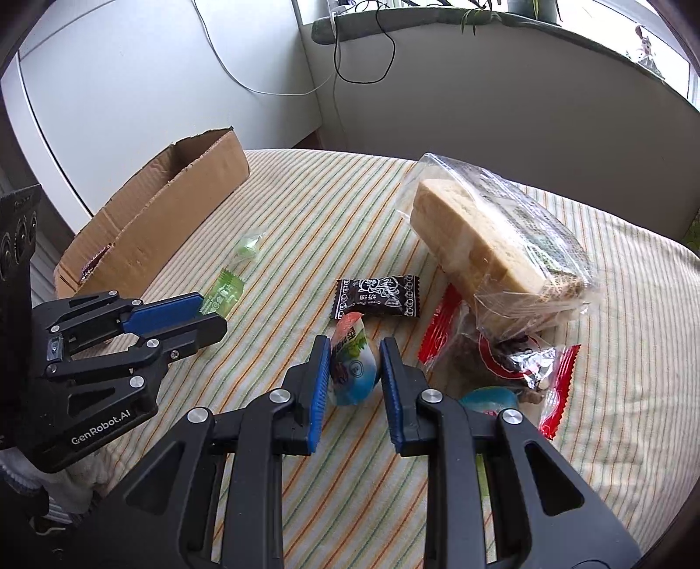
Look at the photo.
Range to the spot at (474, 298) in centimetres? A rough figure will do.
10

Guess how far the spot at (462, 371) is from the lens. I need it in centimetres. A rough figure will do.
11

Let me know the depth of the red-edged snack bag at (516, 359). I need it in centimetres. A rough figure will do.
10

Is the bagged bread loaf at (495, 250) nearer than 4.8 cm to the camera or not?
no

What distance is the spot at (316, 406) from the camera at in centimetres? A rough figure will do.
8

Is the camera closer to the black candy packet at (376, 296) than to the spot at (355, 267)?
yes

Check if the spot at (396, 370) is closer to camera than the spot at (531, 115).
yes

How far off is the spot at (161, 397) from whoever took this picture in centimetres? A rough figure will do.
14

